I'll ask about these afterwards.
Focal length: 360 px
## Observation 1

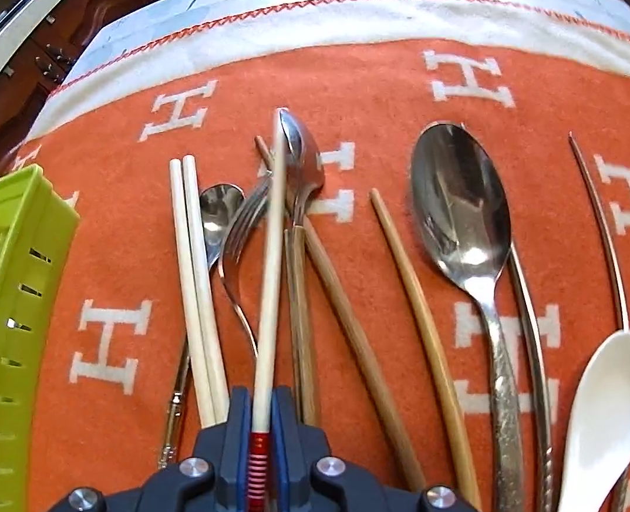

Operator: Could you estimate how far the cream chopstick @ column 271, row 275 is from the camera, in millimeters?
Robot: Approx. 127 millimetres.
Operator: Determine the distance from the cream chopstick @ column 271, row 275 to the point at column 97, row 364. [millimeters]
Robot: Approx. 98 millimetres.
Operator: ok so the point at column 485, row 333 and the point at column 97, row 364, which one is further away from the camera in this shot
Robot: The point at column 97, row 364.
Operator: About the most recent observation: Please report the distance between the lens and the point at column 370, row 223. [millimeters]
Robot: Approx. 144 millimetres.
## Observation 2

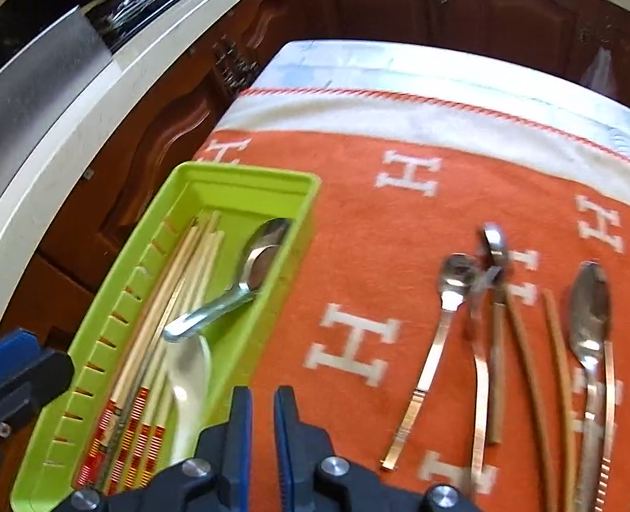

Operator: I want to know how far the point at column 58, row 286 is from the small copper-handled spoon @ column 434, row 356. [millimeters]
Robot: Approx. 327 millimetres.
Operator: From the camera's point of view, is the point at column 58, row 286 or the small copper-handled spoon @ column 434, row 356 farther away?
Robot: The point at column 58, row 286.
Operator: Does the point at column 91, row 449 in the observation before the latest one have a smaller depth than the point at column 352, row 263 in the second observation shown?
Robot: Yes.
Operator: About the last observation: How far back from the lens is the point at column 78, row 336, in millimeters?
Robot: Approx. 195 millimetres.
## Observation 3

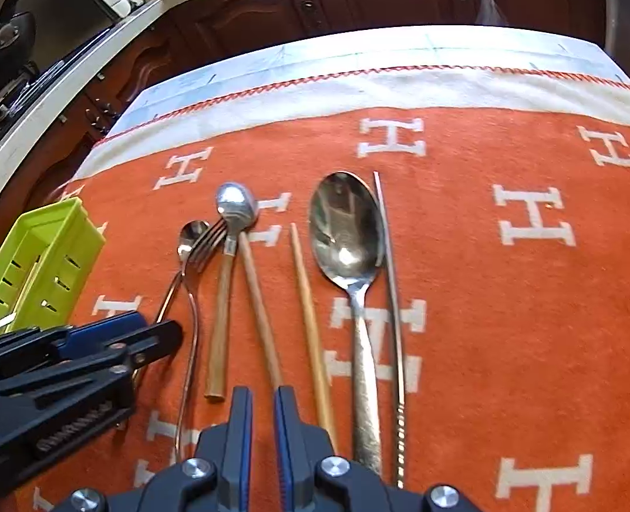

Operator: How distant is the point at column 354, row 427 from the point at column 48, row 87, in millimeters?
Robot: Approx. 668 millimetres.
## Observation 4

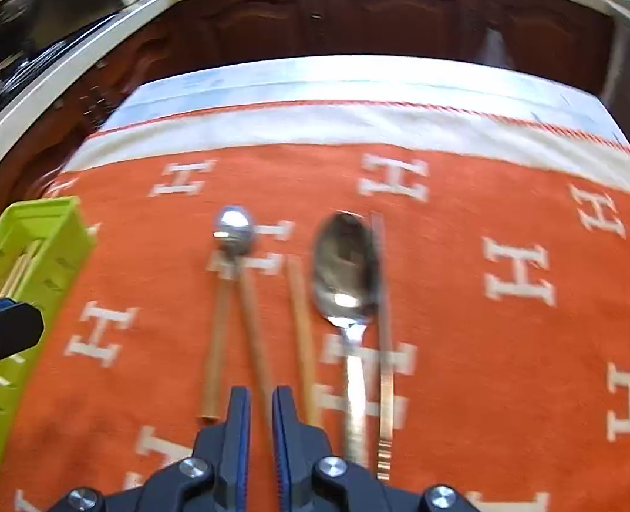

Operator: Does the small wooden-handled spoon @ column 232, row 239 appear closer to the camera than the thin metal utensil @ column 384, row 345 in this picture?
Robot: No.
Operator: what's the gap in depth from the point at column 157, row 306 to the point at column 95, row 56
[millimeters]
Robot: Approx. 241 millimetres.
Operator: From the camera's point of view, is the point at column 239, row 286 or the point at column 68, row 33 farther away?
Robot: The point at column 68, row 33.
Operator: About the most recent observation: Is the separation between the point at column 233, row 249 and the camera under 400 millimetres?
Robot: Yes.
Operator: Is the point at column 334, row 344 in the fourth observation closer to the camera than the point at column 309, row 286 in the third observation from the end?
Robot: Yes.
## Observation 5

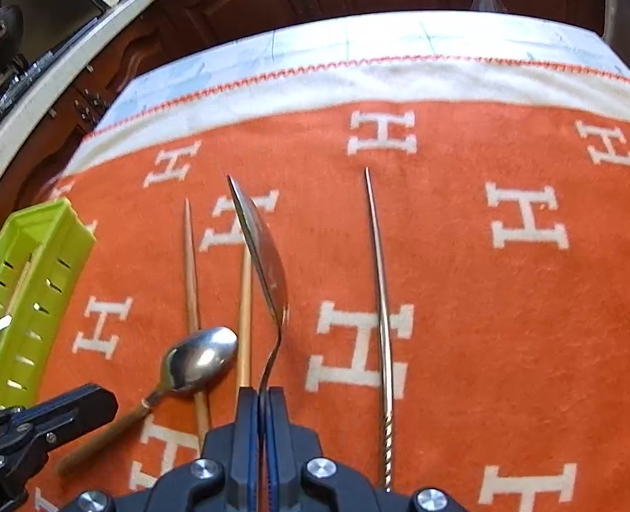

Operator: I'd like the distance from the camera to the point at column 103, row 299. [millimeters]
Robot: Approx. 221 millimetres.
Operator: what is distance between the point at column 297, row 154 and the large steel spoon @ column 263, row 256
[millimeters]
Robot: Approx. 126 millimetres.
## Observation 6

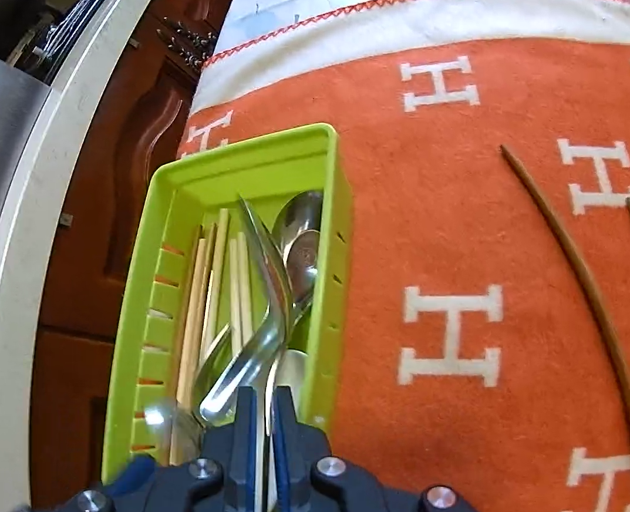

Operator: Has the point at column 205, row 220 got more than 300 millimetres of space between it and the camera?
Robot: No.
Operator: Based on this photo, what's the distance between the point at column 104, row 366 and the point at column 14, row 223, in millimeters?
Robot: Approx. 150 millimetres.
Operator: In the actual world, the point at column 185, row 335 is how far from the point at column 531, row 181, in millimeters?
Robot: Approx. 209 millimetres.
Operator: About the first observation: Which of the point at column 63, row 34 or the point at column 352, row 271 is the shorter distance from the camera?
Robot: The point at column 352, row 271.
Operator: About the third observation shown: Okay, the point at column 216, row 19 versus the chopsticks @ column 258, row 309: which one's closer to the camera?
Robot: The chopsticks @ column 258, row 309.
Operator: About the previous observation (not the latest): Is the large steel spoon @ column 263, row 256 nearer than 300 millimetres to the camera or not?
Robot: Yes.
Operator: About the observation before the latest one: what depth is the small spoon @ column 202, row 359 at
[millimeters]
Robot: Approx. 163 millimetres.
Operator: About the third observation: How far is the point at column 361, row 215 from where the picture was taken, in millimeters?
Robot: Approx. 183 millimetres.
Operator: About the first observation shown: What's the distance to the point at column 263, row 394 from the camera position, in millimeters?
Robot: Approx. 109 millimetres.
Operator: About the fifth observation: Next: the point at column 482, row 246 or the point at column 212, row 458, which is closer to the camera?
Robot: The point at column 212, row 458.
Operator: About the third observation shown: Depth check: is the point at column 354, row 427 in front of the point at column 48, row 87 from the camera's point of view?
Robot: Yes.
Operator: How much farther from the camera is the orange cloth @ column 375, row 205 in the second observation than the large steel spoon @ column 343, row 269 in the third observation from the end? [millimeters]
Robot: 75 millimetres.
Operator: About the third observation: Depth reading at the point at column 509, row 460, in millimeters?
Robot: Approx. 113 millimetres.
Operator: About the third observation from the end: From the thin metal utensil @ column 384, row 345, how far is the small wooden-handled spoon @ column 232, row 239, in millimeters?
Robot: Approx. 113 millimetres.
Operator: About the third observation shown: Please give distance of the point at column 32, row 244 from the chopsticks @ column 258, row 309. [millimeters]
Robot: Approx. 272 millimetres.
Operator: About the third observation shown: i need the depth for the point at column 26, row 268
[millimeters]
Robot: Approx. 270 millimetres.
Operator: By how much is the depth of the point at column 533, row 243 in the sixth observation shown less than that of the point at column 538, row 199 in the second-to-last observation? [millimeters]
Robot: 31 millimetres.
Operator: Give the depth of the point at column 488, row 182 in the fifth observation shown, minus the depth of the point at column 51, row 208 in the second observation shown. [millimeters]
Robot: -53 millimetres.
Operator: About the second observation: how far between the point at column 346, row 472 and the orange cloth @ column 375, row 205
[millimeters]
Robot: Approx. 216 millimetres.
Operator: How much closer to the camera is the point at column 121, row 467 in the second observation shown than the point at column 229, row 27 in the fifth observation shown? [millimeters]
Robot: 562 millimetres.
